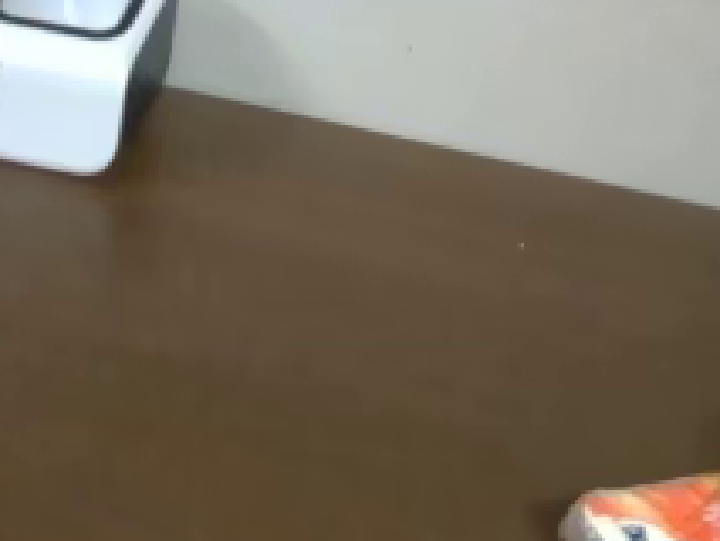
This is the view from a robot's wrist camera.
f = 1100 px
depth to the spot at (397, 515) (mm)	363
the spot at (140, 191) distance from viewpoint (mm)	527
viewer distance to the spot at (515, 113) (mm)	621
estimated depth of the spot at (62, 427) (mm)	371
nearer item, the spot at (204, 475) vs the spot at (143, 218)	spot at (204, 475)
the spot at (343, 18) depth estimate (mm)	614
